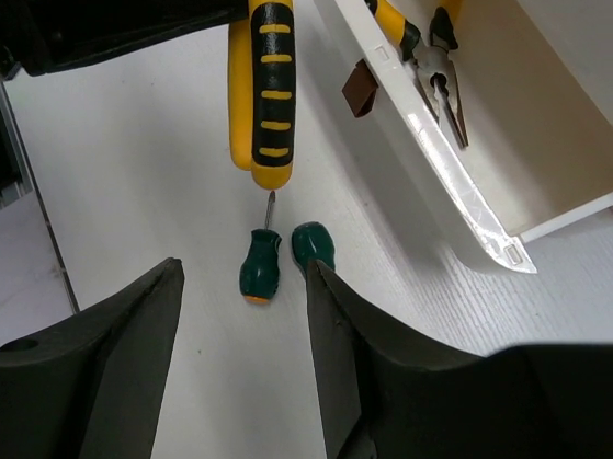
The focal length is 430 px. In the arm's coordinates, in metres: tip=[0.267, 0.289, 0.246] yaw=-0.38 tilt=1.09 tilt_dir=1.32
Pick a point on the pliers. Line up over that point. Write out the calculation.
Pliers: at (435, 75)
Where the gripper would land: (320, 288)
Gap right in the image ≈ 0.088 m
Gap up in the image ≈ 0.132 m
Image right, in the arm's axes = (cos(yaw), sin(yaw)) = (cos(-0.38), sin(-0.38)) = (0.929, -0.371)
Image up, in the arm's axes = (-sin(yaw), cos(yaw)) = (0.371, 0.929)
Move = gap right * image right + gap up * image up = 0.088 * (0.929, -0.371) + 0.132 * (0.371, 0.929) = (0.131, 0.090) m
Target = tip + move = (0.267, 0.289) + (0.131, 0.090) = (0.398, 0.379) m
Distance to move = sqrt(0.131^2 + 0.090^2) = 0.159 m
Lined up to begin with (within 0.02 m)? 0.159 >= 0.02, so no
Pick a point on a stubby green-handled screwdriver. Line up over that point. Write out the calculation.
Stubby green-handled screwdriver: at (260, 266)
Where the gripper would land: (320, 288)
Gap right in the image ≈ -0.046 m
Gap up in the image ≈ 0.017 m
Image right, in the arm's axes = (cos(yaw), sin(yaw)) = (cos(-0.38), sin(-0.38)) = (0.929, -0.371)
Image up, in the arm's axes = (-sin(yaw), cos(yaw)) = (0.371, 0.929)
Move = gap right * image right + gap up * image up = -0.046 * (0.929, -0.371) + 0.017 * (0.371, 0.929) = (-0.036, 0.033) m
Target = tip + move = (0.267, 0.289) + (-0.036, 0.033) = (0.231, 0.322) m
Distance to move = sqrt((-0.036)^2 + 0.033^2) = 0.049 m
Lined up to begin with (within 0.02 m)? 0.049 >= 0.02, so no
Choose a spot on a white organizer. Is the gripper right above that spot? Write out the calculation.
White organizer: at (533, 173)
Where the gripper would land: (320, 288)
Gap right in the image ≈ 0.142 m
Gap up in the image ≈ 0.067 m
Image right, in the arm's axes = (cos(yaw), sin(yaw)) = (cos(-0.38), sin(-0.38)) = (0.929, -0.371)
Image up, in the arm's axes = (-sin(yaw), cos(yaw)) = (0.371, 0.929)
Move = gap right * image right + gap up * image up = 0.142 * (0.929, -0.371) + 0.067 * (0.371, 0.929) = (0.157, 0.010) m
Target = tip + move = (0.267, 0.289) + (0.157, 0.010) = (0.424, 0.299) m
Distance to move = sqrt(0.157^2 + 0.010^2) = 0.157 m
Lined up (within 0.02 m)? 0.157 >= 0.02, so no
